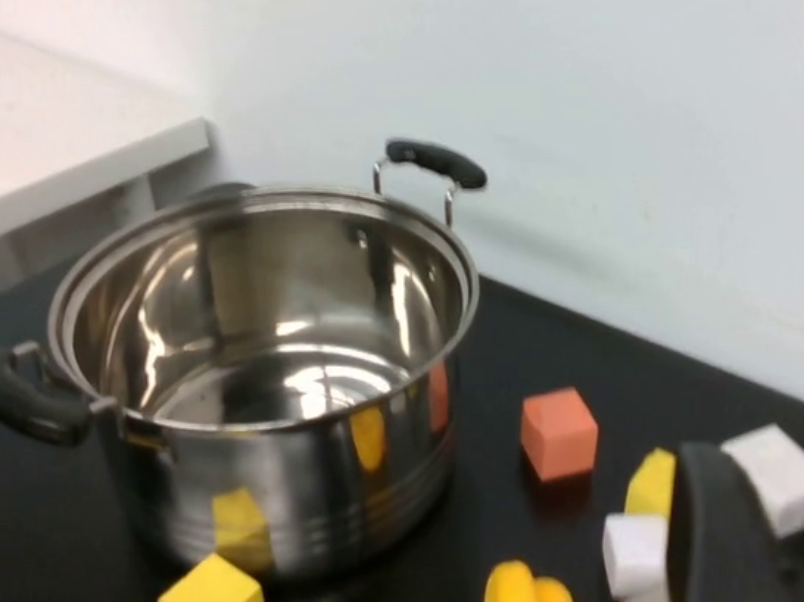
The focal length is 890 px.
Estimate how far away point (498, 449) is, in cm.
56.0
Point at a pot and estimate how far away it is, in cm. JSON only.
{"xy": [254, 345], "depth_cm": 61.0}
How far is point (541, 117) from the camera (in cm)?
65.0
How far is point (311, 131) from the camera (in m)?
0.808
